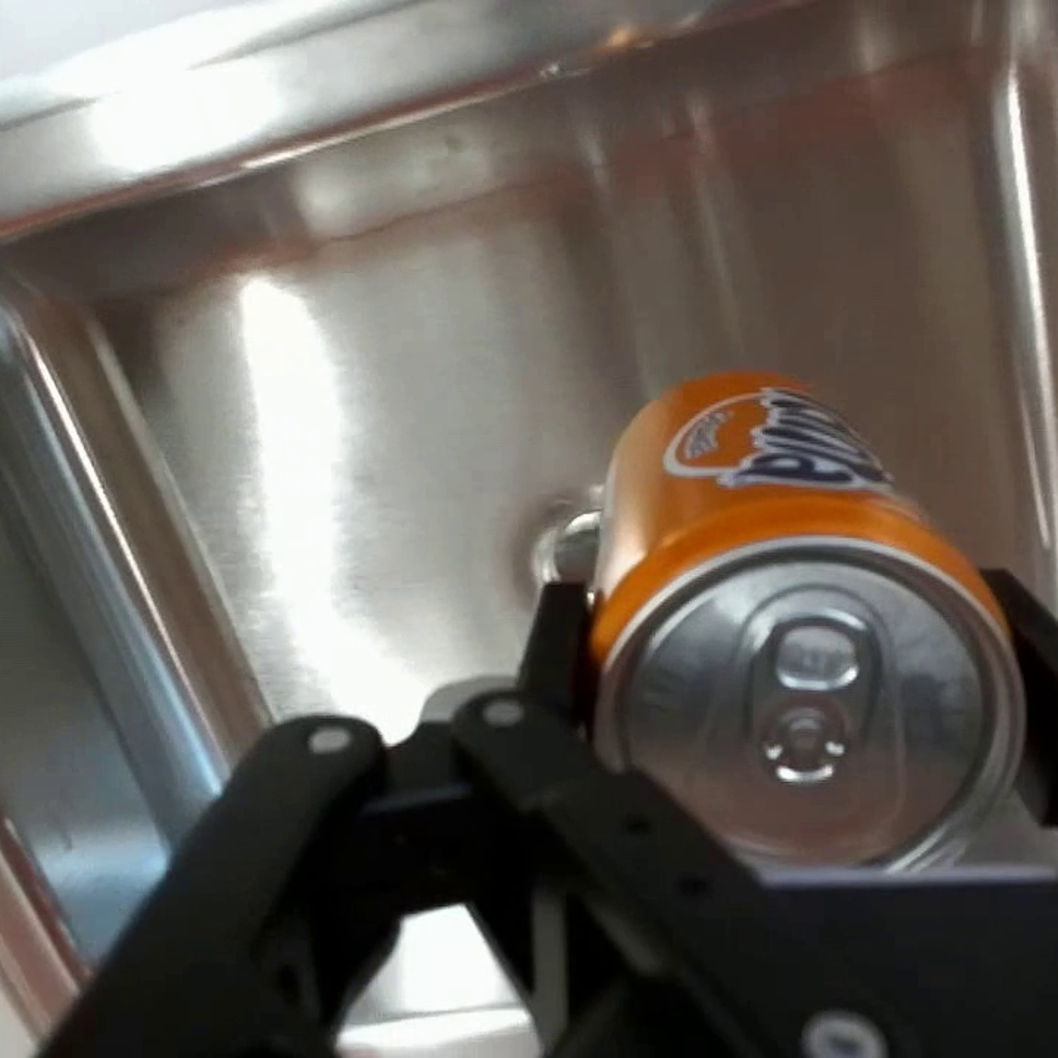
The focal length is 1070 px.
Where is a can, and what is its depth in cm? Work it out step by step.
Pixel: (810, 688)
Edges: (594, 614), (1006, 624)
Size in the image = sqrt((1006 - 594)^2 + (624 - 614)^2) = 412 px
True size ≈ 5.2 cm
Distance = focal length * true size / size in the image = 1070 * 5.2 / 412 = 13.5 cm
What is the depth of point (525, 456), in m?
0.429
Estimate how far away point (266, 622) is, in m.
0.453
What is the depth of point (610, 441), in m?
0.424
